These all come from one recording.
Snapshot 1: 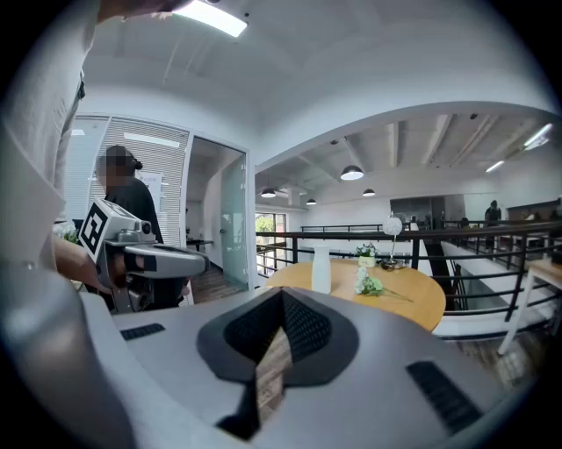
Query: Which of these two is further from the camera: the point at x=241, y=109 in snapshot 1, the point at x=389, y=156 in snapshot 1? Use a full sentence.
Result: Given the point at x=241, y=109 in snapshot 1 and the point at x=389, y=156 in snapshot 1, the farther one from the lens is the point at x=389, y=156 in snapshot 1.
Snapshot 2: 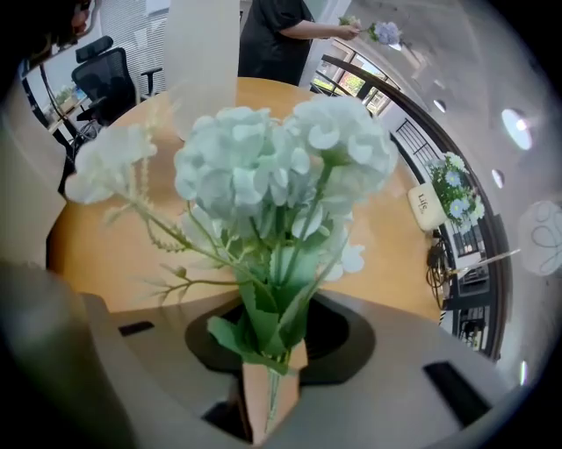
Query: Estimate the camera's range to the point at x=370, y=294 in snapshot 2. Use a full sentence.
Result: By my estimate, the point at x=370, y=294 in snapshot 2 is 14 cm from the camera.
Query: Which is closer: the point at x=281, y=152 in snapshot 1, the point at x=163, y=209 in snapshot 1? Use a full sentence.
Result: Comparing the point at x=281, y=152 in snapshot 1 and the point at x=163, y=209 in snapshot 1, the smaller distance from the camera belongs to the point at x=163, y=209 in snapshot 1.
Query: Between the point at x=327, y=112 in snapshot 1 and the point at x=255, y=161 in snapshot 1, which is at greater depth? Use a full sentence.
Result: As for the point at x=327, y=112 in snapshot 1 and the point at x=255, y=161 in snapshot 1, the farther away is the point at x=255, y=161 in snapshot 1.
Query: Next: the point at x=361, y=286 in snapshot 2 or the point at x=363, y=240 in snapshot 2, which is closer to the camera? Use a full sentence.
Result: Of the two, the point at x=361, y=286 in snapshot 2 and the point at x=363, y=240 in snapshot 2, the one nearest the camera is the point at x=361, y=286 in snapshot 2.
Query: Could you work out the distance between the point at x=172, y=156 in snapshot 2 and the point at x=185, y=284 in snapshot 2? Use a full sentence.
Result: Taking depth into account, the point at x=172, y=156 in snapshot 2 and the point at x=185, y=284 in snapshot 2 are 15 cm apart.
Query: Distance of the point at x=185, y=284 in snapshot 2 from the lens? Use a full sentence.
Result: Looking through the camera, the point at x=185, y=284 in snapshot 2 is about 10 cm away.
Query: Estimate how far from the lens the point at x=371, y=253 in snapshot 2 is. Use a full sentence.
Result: The range from the camera to the point at x=371, y=253 in snapshot 2 is 16 cm.
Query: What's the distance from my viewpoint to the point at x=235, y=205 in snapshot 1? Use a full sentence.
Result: The depth of the point at x=235, y=205 in snapshot 1 is 209 cm.
